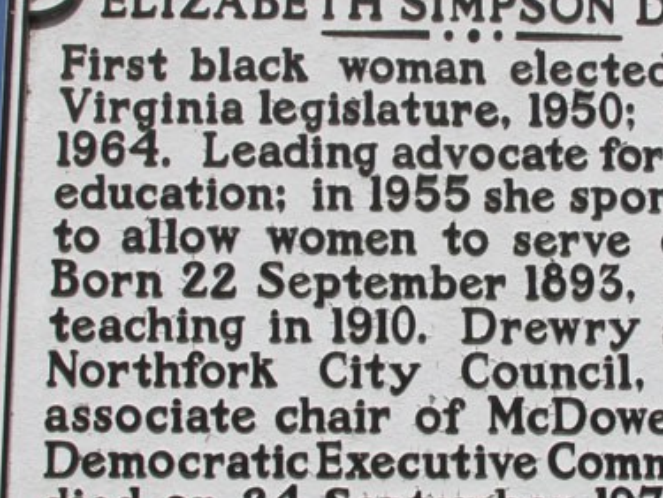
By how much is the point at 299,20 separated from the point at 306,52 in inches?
4.0

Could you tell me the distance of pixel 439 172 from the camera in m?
3.82

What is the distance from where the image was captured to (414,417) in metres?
3.67

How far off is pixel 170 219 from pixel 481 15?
1.09 m

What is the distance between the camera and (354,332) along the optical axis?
3730 mm

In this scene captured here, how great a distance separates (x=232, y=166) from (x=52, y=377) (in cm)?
78

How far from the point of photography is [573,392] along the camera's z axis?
365cm

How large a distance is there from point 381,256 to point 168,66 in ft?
2.82

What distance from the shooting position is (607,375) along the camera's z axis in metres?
3.66

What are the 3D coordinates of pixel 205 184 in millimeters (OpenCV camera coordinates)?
(-357, -185, 3874)

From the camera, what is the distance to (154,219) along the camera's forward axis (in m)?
3.86

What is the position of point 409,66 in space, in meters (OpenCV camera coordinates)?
(0.23, -0.54, 3.92)

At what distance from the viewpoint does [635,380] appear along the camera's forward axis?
144 inches

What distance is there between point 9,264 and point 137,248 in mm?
366

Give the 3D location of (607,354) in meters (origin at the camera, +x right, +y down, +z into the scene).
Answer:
(0.77, 0.30, 3.67)

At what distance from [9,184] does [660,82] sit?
1914 millimetres

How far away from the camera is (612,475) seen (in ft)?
11.8

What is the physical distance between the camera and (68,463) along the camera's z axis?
12.3ft
